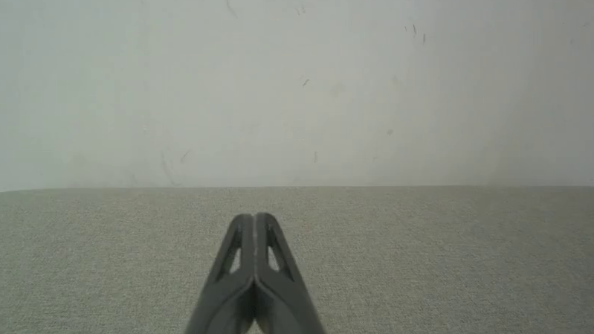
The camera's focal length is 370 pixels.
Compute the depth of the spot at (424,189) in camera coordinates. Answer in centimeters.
51.5 cm
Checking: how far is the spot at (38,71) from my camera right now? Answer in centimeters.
52.4 cm
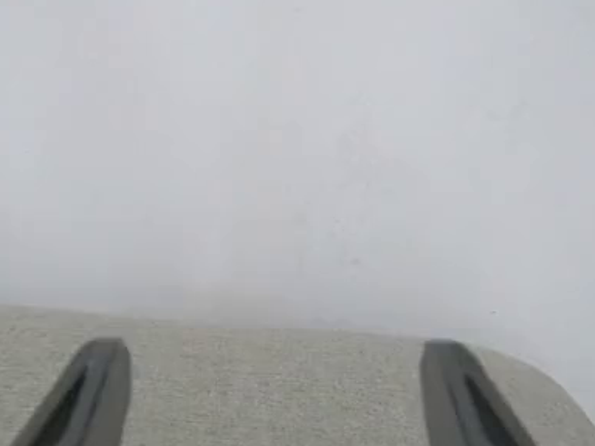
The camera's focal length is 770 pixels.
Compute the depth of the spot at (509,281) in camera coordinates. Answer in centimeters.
60.2 cm
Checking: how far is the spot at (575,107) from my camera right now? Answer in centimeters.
53.0 cm
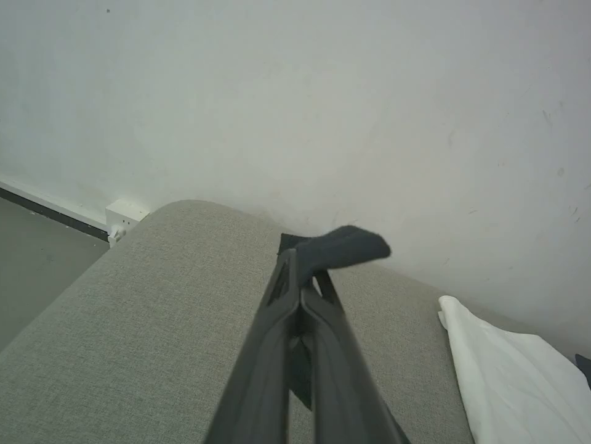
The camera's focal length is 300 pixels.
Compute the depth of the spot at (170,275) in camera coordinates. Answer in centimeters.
40.8 cm
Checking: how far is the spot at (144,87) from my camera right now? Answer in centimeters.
59.4 cm
